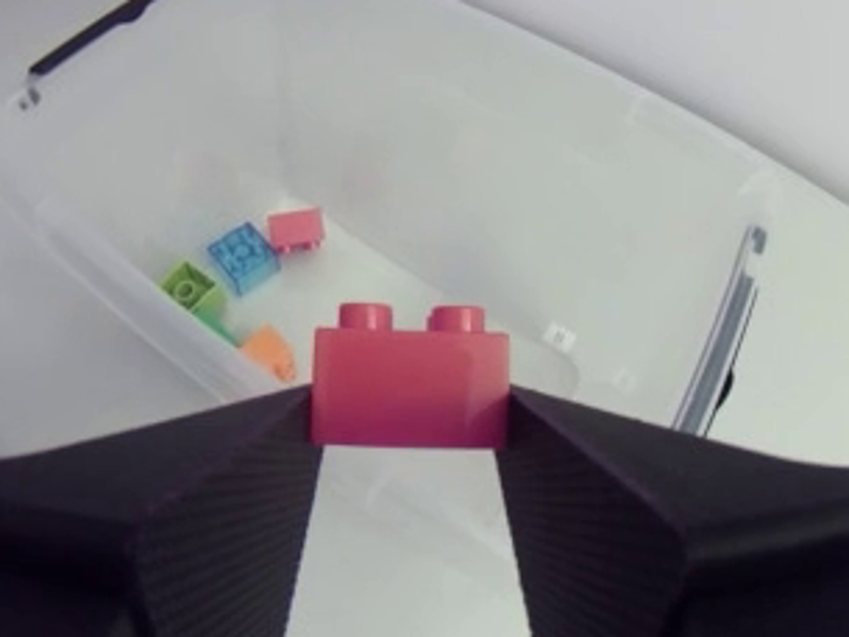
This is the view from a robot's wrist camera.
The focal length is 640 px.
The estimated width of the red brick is 0.018 m.
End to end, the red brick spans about 0.030 m.
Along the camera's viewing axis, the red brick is 0.095 m out.
